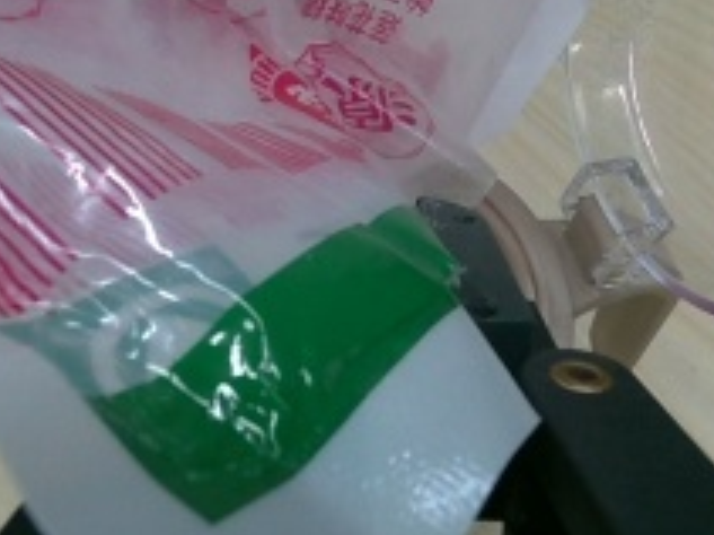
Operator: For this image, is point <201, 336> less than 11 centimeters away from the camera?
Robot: yes
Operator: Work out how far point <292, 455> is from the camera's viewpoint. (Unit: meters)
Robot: I'd say 0.065 meters.
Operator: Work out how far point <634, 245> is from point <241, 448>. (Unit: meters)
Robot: Roughly 0.093 meters.
